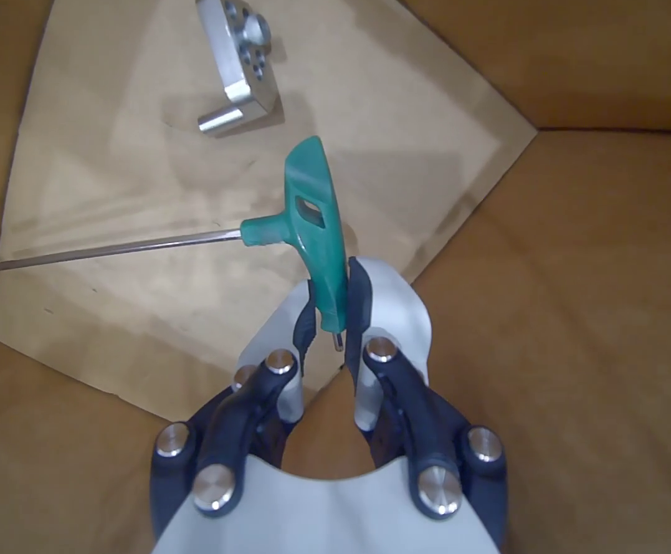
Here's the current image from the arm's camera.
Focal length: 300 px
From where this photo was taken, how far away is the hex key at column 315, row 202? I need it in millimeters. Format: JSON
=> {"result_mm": 107}
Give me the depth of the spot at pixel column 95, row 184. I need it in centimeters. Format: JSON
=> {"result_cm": 14.7}
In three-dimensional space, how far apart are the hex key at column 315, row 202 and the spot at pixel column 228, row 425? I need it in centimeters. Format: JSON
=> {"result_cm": 7.4}
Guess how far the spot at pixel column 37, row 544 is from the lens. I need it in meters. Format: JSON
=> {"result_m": 0.118}
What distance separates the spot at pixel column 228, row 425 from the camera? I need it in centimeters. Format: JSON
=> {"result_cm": 6.7}
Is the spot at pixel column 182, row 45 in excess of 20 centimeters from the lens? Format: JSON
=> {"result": false}
